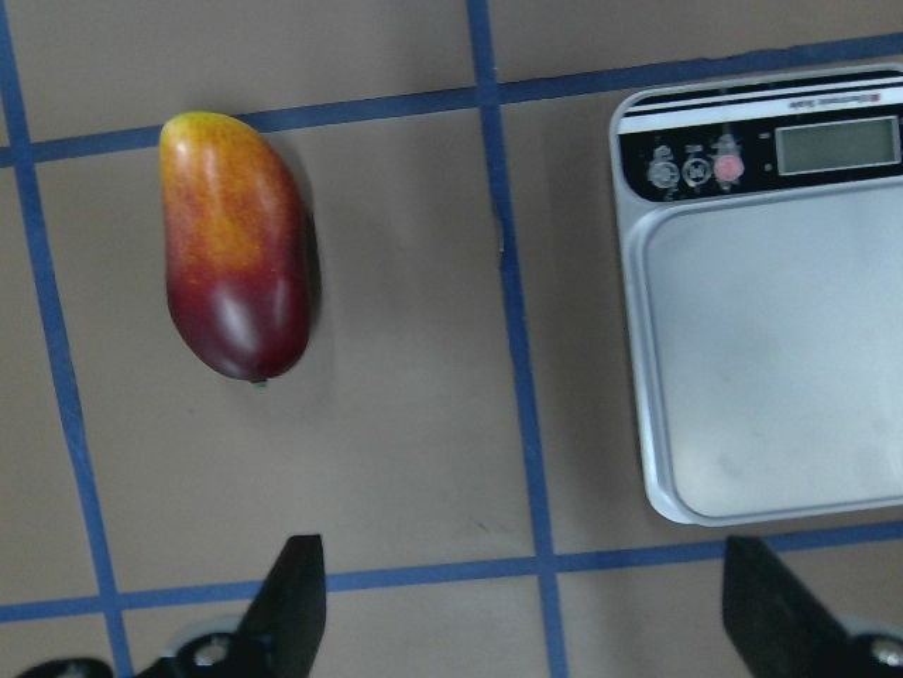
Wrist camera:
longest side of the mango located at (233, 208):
0.119 metres
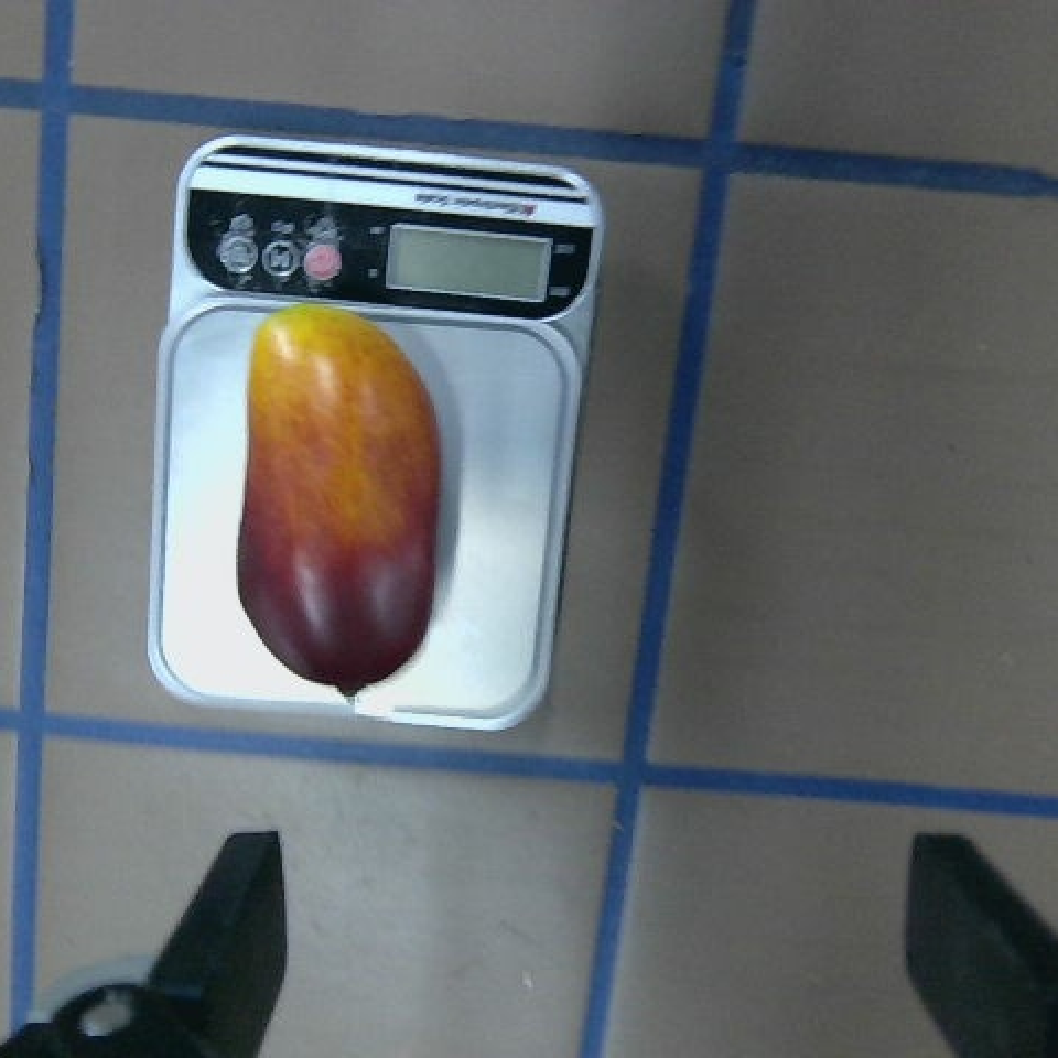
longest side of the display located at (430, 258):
0.054 metres
